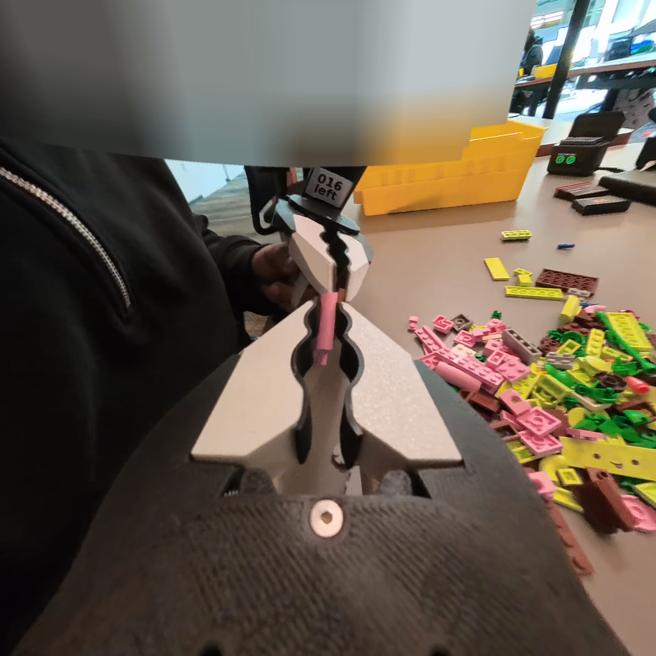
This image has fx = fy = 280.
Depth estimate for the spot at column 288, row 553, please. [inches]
1.8 in from the camera.
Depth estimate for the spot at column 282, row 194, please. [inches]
46.2 in from the camera.
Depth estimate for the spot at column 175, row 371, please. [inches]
8.4 in from the camera.
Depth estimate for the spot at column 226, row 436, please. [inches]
2.7 in from the camera.
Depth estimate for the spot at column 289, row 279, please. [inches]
11.0 in from the camera.
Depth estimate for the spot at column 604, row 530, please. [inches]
5.3 in from the camera.
